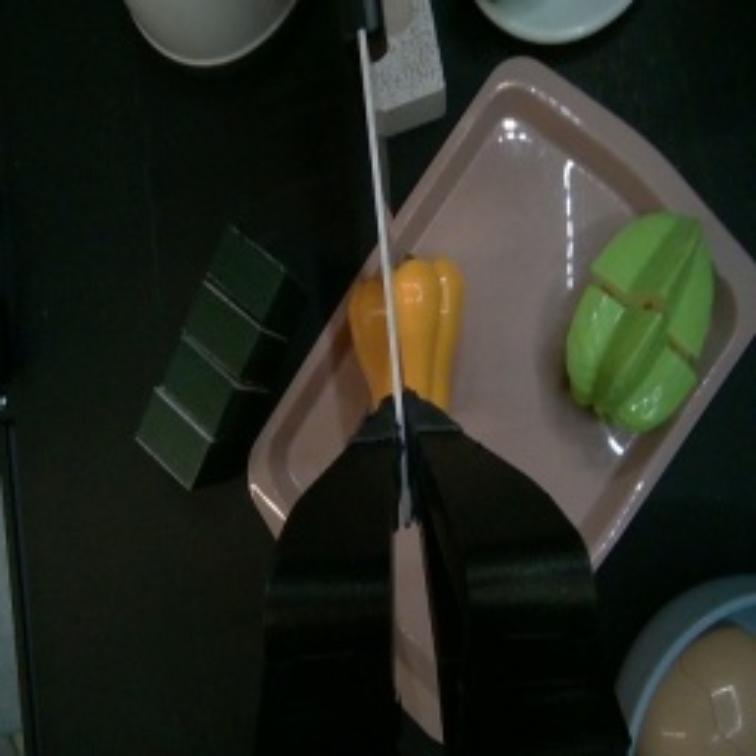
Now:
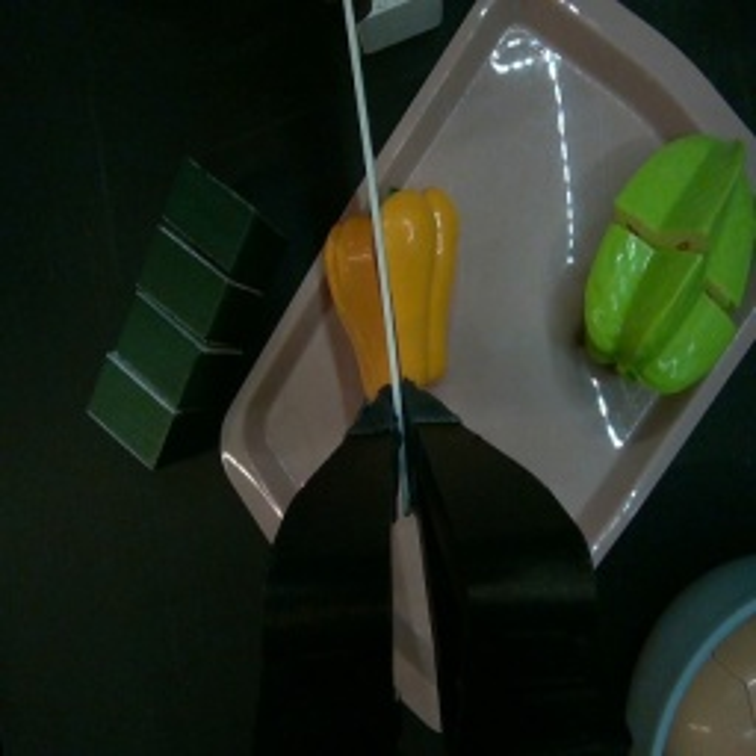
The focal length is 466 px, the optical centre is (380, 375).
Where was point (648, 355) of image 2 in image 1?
[619, 398]
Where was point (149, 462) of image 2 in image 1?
[186, 483]
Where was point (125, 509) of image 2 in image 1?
[160, 529]
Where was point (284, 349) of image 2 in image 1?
[306, 390]
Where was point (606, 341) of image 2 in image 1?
[585, 385]
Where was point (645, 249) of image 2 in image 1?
[616, 307]
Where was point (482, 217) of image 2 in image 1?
[480, 278]
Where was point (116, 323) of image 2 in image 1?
[159, 364]
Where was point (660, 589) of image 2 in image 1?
[642, 615]
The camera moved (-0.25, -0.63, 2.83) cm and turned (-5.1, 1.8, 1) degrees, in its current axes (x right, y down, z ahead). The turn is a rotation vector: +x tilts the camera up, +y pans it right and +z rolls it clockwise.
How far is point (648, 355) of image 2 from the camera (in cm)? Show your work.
Same point in image 1: (619, 398)
Lens distortion: small
Corrected for the turn = (619, 398) rotated by (5.1, -1.8, -1) degrees = (601, 352)
Disparity in x = 601 - 648 = -47 px
Pixels from centre = 601 - 380 = 221 px
Depth = (focal length * move right - pixels from centre * move ahead) / disparity = (466 * (-0.25) - 221 * 2.83) / (-47) = (-116.5 - 625.43) / (-47) = -741.93 / (-47) = 15.8 cm
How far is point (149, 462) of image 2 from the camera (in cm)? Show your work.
Same point in image 1: (186, 483)
Lens distortion: small, but non-square pixels can throw off triangulation
Depth by eye ≈ 18.6 cm
